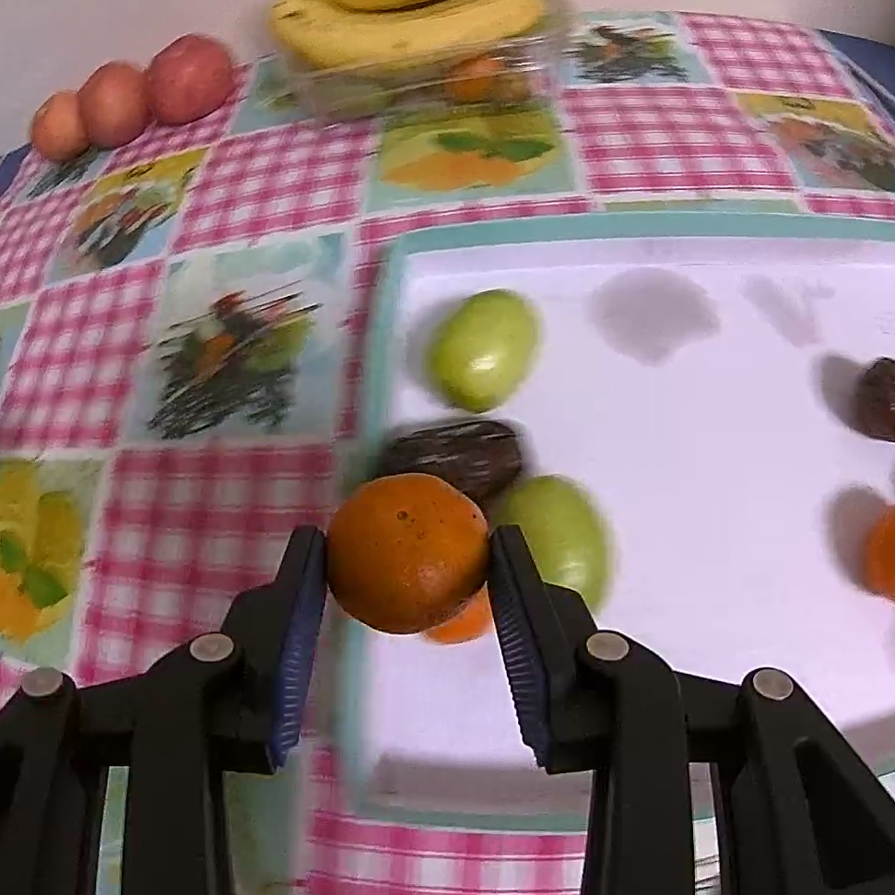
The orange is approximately 3.2 cm in width.
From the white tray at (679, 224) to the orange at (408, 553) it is 19.9 cm.
